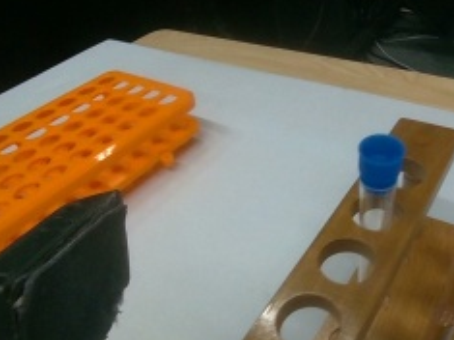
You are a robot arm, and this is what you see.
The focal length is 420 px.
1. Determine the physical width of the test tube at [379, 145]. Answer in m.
0.013 m.
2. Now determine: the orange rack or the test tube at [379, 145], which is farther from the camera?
The orange rack.
